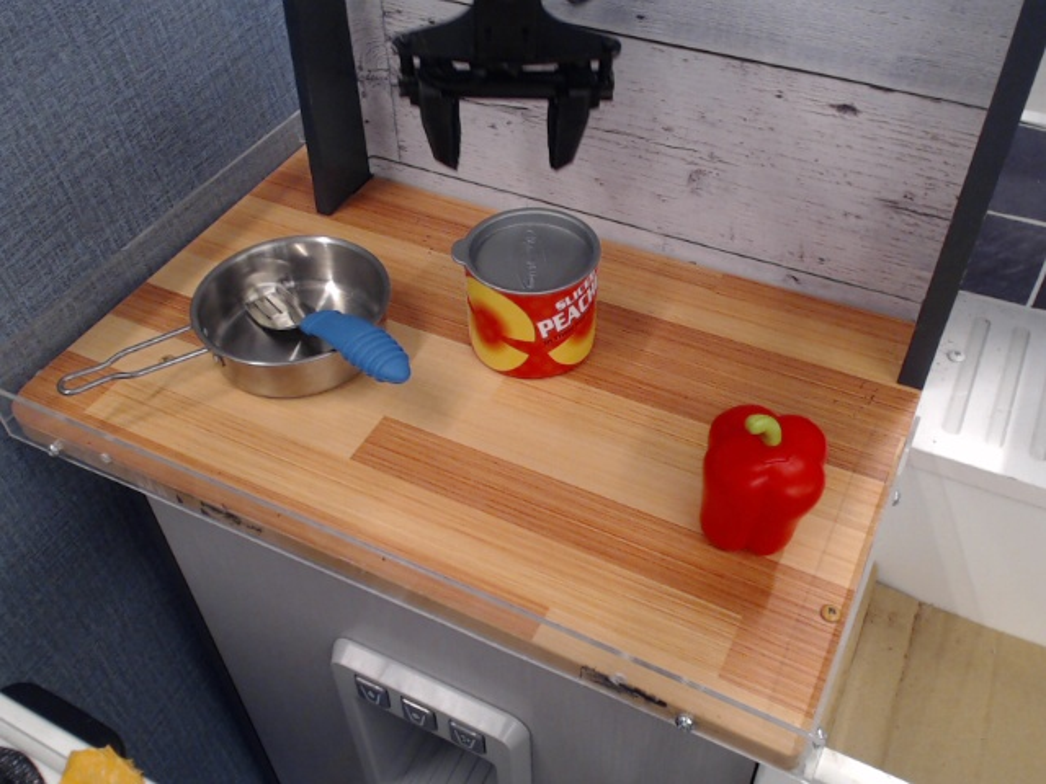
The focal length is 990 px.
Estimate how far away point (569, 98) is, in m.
0.460
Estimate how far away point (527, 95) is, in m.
0.470
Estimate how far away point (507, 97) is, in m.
0.471
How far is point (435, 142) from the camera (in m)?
0.484
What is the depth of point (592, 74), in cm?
46.8
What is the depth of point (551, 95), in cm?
47.0
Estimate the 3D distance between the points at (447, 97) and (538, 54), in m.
0.046
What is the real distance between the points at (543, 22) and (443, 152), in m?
0.078
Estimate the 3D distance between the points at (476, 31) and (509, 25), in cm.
1.5
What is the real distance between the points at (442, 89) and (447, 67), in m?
0.018
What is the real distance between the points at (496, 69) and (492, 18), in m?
0.026
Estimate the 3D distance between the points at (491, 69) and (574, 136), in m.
0.056
